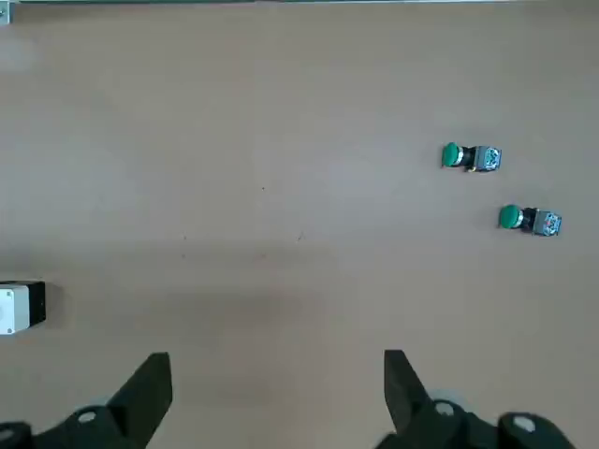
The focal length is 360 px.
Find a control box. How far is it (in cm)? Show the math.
Location: (20, 307)
Endpoints: (23, 282), (23, 329)
Size in pixels = 329 - 282 = 47 px
Real size: about 7.6 cm
Depth = focal length * real size / size in pixels = 360 * 7.6 / 47 = 58.2 cm
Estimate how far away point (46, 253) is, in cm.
61.6
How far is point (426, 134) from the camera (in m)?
0.570
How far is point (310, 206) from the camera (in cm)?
58.6
